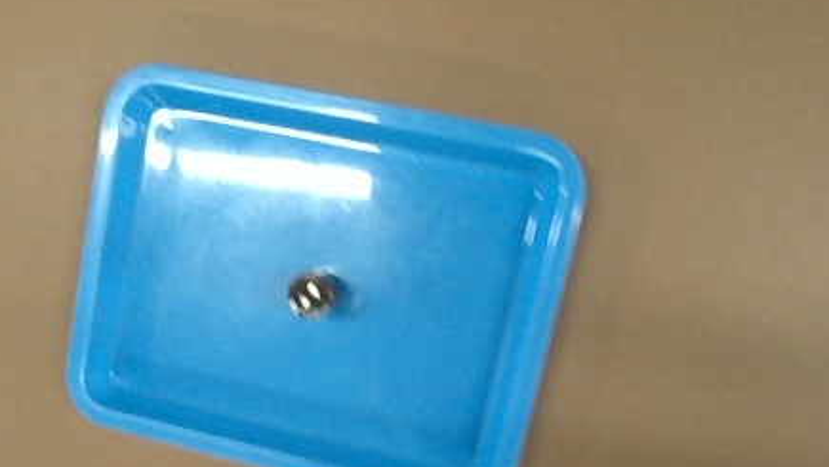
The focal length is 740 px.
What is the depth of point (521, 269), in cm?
51.1
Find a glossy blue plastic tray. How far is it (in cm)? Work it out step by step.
Position in the image: (237, 187)
Opposite edges: (86, 241), (549, 334)
Size in pixels = √((549 - 86)² + (334 - 241)²) = 472 px
Physical size ≈ 33.6 cm
Depth = focal length · physical size / size in pixels = 740 · 33.6 / 472 = 52.7 cm
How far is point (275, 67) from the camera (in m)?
0.523
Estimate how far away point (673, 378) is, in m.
0.507
